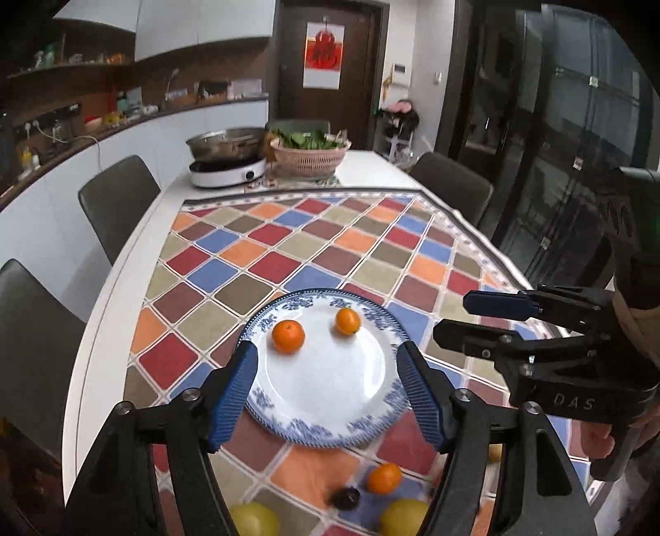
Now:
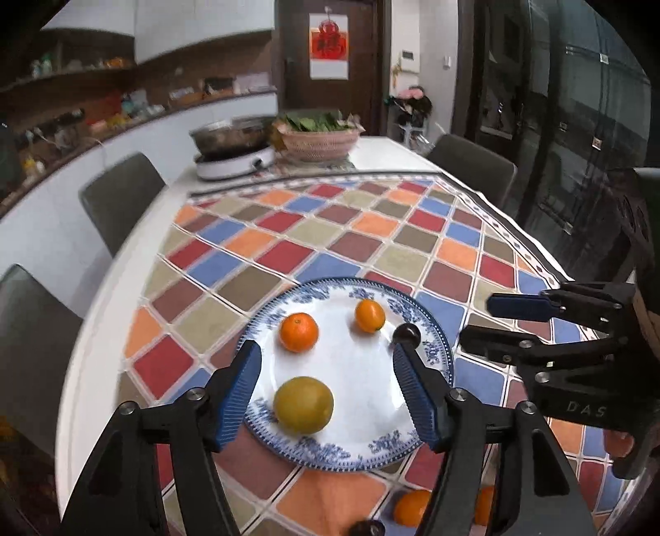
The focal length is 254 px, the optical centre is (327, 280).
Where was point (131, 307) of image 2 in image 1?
[136, 308]
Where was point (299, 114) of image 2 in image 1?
[291, 127]
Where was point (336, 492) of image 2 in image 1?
[320, 465]
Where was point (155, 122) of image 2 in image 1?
[149, 122]
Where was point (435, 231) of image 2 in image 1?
[410, 247]
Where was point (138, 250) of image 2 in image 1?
[137, 254]
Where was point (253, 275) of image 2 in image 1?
[247, 283]
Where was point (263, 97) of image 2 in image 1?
[256, 104]
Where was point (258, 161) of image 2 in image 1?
[250, 173]
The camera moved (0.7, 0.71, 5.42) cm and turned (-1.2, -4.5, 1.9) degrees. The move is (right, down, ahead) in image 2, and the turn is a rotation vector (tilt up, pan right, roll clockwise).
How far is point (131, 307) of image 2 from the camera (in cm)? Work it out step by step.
In image 1: (136, 308)
Lens distortion: too large to triangulate
Depth by eye ~ 29.3 cm
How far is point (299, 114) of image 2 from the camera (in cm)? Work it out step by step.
In image 1: (291, 127)
Lens distortion: too large to triangulate
Depth by eye ~ 107.1 cm
